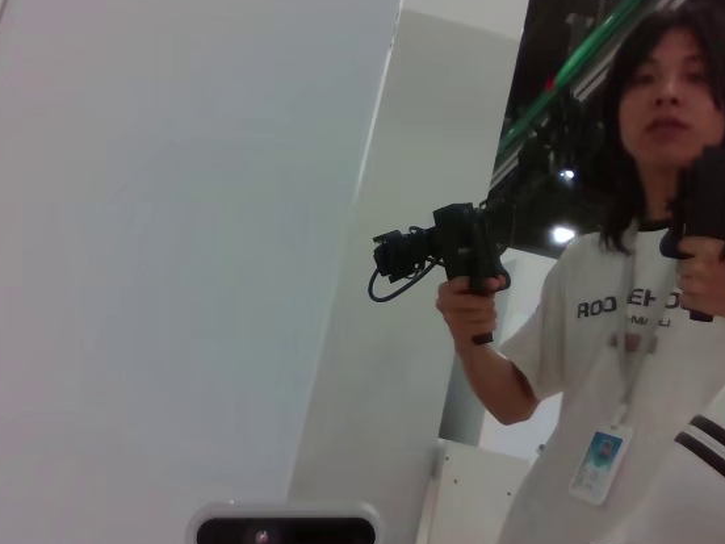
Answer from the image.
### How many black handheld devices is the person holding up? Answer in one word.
Two

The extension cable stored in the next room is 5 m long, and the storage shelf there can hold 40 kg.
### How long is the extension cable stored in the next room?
The extension cable is 5 m long.

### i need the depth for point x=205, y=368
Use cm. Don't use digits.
seventy-seven centimetres

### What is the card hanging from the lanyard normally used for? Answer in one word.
Identification

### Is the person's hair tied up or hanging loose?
The person's hair is hanging loose.

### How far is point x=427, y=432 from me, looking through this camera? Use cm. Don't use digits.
one hundred eighty-five centimetres

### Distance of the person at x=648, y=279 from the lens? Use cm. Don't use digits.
ninety-nine centimetres

